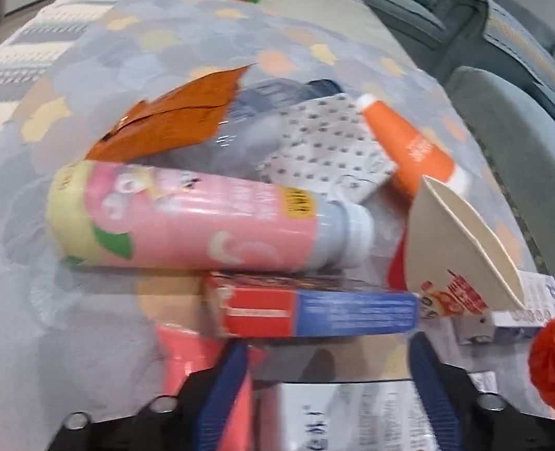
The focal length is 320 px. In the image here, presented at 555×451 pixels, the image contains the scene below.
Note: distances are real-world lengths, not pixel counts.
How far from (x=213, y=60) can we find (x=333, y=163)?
0.607 feet

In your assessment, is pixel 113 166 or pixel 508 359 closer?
pixel 113 166

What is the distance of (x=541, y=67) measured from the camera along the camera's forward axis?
2.946ft

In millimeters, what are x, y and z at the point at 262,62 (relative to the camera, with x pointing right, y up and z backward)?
(-22, 178, -320)

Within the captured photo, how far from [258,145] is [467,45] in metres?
1.223

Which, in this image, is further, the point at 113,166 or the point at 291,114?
the point at 291,114

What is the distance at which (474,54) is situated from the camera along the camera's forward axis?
3.021 ft

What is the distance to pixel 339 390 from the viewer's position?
4.63 inches

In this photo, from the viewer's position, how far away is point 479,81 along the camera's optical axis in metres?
0.896

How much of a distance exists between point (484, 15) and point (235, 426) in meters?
1.361

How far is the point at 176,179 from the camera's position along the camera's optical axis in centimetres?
14.3

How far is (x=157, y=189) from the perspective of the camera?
0.447 ft

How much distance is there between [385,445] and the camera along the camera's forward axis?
10.9 centimetres

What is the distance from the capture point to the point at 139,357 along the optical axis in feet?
0.444

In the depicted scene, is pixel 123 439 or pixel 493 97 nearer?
pixel 123 439

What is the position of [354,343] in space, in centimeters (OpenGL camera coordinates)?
(4.4, -6.8, -17.3)

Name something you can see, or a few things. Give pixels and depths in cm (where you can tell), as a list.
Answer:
- cream paper cup (464, 249): 13.5 cm
- orange cup (413, 150): 23.1 cm
- pink bottle (194, 223): 13.9 cm
- orange wrapper (174, 119): 16.7 cm
- patterned tablecloth (18, 312)
- white carton (355, 441): 10.7 cm

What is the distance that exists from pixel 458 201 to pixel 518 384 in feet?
0.583
